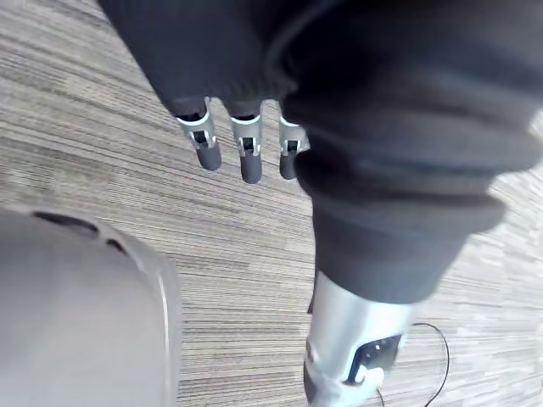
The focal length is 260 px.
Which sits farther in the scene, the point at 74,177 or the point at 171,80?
the point at 74,177

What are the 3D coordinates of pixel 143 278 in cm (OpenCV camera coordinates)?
(-8.3, 4.1, 15.8)

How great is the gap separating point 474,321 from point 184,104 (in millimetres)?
1343

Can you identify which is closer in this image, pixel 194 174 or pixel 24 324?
pixel 24 324

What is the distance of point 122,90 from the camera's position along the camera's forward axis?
45.0cm

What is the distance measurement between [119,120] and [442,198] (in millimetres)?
524

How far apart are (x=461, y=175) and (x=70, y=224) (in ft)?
0.598

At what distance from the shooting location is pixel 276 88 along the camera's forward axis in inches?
2.69

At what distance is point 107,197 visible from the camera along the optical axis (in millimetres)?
435

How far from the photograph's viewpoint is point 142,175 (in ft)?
1.516

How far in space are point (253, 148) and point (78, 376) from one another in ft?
0.548

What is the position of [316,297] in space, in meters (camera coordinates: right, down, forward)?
(0.012, 0.028, 0.085)

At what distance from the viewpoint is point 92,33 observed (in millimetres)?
430

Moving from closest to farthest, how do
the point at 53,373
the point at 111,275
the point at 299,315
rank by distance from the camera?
1. the point at 53,373
2. the point at 111,275
3. the point at 299,315

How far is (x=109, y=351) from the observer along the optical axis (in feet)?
0.374

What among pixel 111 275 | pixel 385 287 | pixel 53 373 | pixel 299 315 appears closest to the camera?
pixel 385 287

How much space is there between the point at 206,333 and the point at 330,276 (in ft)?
1.694

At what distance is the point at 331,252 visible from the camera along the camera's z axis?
71mm

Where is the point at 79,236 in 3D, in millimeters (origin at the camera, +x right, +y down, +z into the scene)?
(-107, 13, 138)

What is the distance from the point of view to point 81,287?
11.6cm

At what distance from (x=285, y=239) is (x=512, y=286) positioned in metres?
1.303

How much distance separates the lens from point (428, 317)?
0.880 m

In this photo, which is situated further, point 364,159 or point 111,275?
point 111,275
